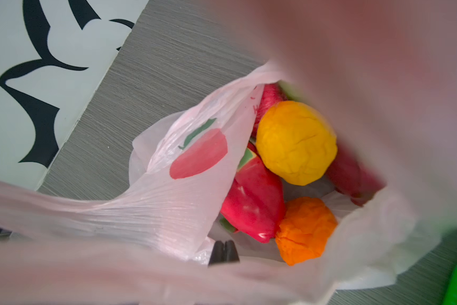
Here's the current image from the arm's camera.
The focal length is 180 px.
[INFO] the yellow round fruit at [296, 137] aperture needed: 7 centimetres
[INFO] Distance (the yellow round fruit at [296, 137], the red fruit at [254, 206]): 7 centimetres
